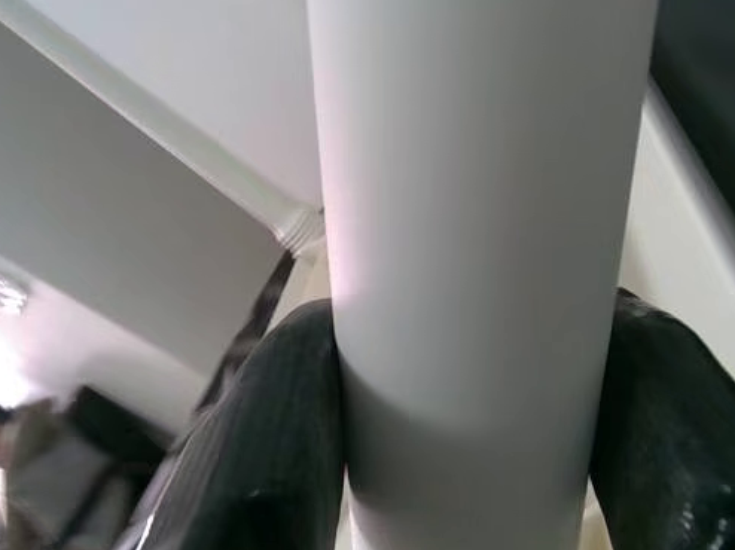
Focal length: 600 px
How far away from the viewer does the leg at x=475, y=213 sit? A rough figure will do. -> 6cm.
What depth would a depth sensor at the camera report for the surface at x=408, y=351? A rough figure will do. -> 7cm.
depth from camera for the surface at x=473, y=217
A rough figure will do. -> 6cm.
